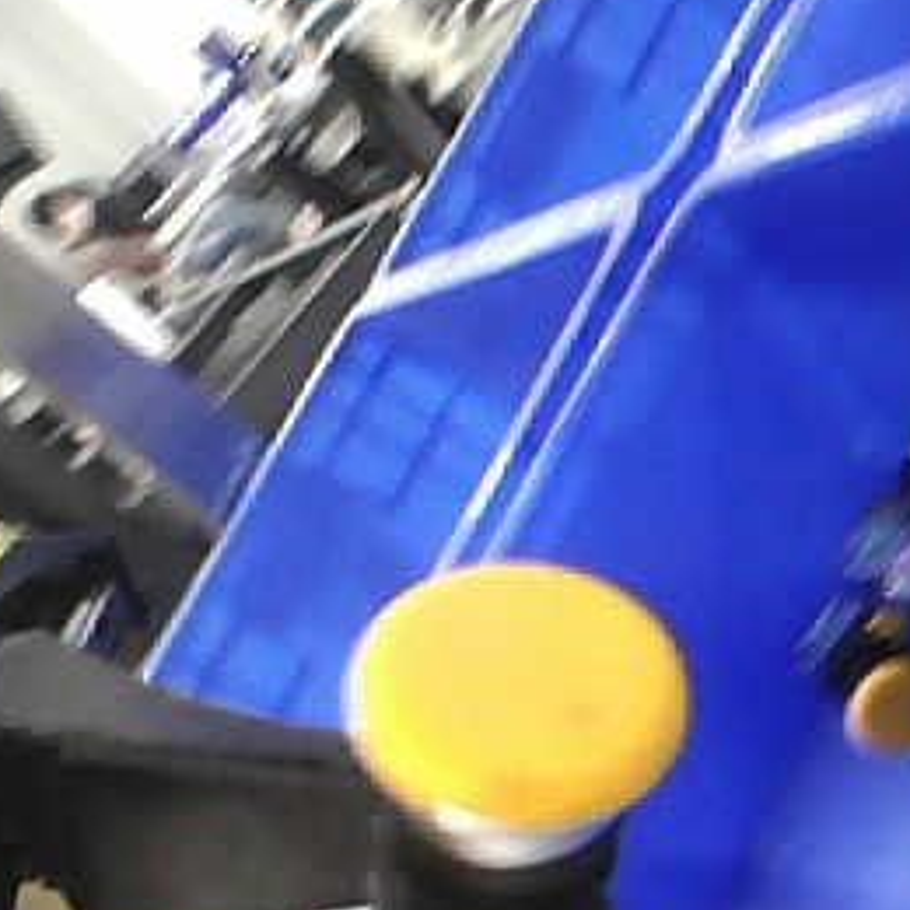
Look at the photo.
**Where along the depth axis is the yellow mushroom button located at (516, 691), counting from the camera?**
193mm

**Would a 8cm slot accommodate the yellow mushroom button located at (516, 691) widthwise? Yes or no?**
Yes

